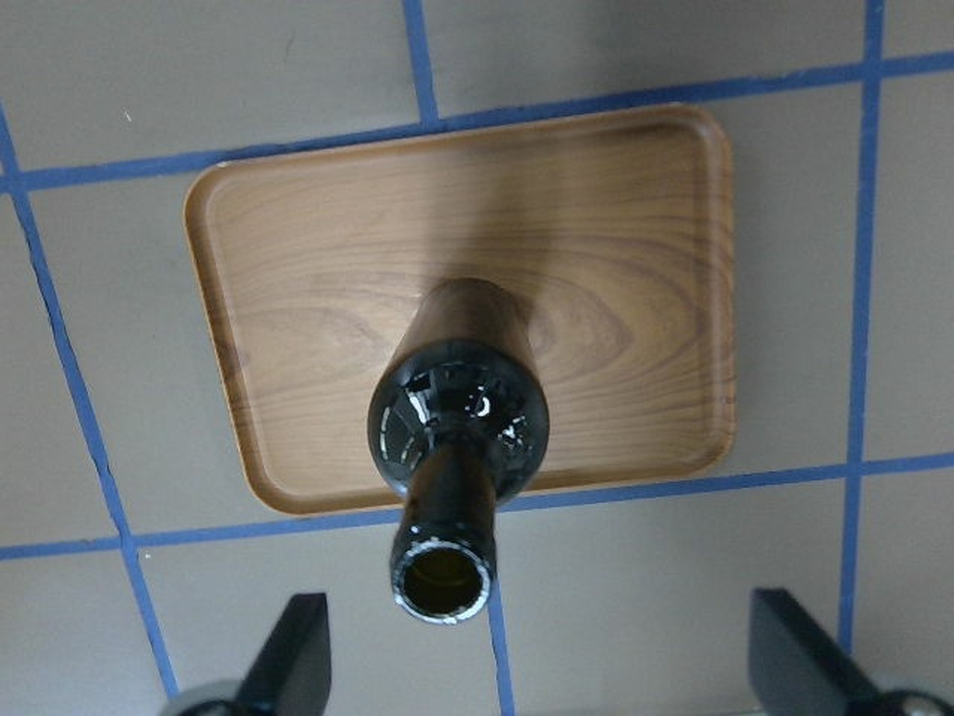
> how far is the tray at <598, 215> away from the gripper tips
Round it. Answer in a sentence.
The tray at <598, 215> sits 0.28 meters from the gripper's fingertips.
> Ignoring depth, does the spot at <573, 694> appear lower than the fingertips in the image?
Yes.
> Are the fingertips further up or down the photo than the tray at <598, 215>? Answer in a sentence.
The fingertips are further down in the photo.
